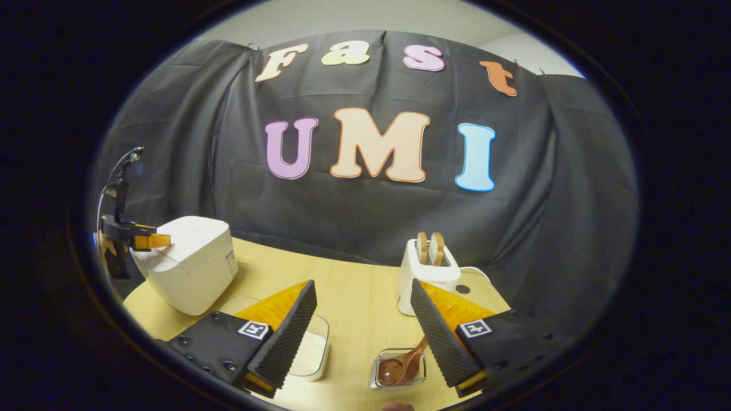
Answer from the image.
(1) Quick one: depth of the spot at (x=453, y=202) (centimeters)?
Solution: around 64.5cm
(2) Compared with the spot at (x=448, y=183), is the spot at (x=419, y=341) farther from the camera?
Solution: no
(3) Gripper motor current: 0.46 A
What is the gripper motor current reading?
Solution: The gripper motor current is 0.46 A.
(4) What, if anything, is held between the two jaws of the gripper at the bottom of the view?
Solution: Nothing
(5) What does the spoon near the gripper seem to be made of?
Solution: Wood
(6) Next: the wooden bench located at (x=354, y=297) or the spot at (x=363, y=237), which is closer to the camera?
Solution: the wooden bench located at (x=354, y=297)
(7) Looking at this photo, would you say the spot at (x=357, y=325) is nearer to the camera than the spot at (x=355, y=93)?
Solution: yes
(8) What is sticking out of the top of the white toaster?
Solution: Slices of bread
